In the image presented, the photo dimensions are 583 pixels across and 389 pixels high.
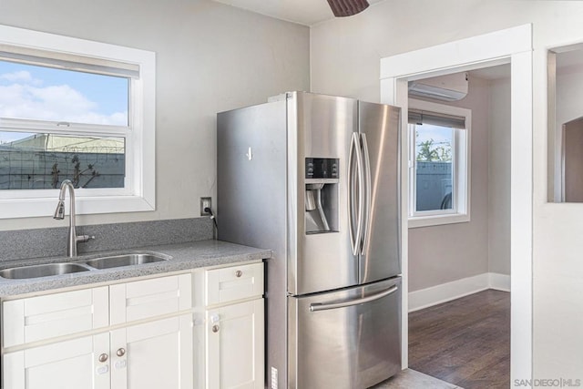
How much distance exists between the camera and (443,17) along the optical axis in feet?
9.09

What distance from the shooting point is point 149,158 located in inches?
111

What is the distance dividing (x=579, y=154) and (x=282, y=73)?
3038mm

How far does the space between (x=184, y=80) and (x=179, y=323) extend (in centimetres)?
156

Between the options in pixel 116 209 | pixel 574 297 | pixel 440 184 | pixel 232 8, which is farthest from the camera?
pixel 440 184

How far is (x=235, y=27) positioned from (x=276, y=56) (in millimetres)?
391

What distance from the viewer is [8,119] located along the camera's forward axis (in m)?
2.42

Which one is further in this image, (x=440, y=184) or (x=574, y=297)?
(x=440, y=184)

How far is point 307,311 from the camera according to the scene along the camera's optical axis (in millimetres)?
2500

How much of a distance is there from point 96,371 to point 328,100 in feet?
5.77

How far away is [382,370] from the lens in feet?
9.23

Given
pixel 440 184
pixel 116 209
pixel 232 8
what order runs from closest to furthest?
pixel 116 209 → pixel 232 8 → pixel 440 184

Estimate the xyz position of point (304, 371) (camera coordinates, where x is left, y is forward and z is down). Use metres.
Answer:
(-0.07, 2.50, 0.97)

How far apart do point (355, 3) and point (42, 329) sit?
2.05 metres

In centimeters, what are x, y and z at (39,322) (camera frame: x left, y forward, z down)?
(103, 187, 53)

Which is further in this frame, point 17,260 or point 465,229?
point 465,229

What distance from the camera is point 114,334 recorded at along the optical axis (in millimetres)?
2061

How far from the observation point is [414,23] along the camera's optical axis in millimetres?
2928

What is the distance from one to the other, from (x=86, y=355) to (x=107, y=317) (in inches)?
6.9

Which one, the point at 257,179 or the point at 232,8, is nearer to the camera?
the point at 257,179

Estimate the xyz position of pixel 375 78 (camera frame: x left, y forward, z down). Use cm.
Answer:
(-58, 317, -80)

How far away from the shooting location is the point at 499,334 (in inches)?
149

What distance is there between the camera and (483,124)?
5.35m
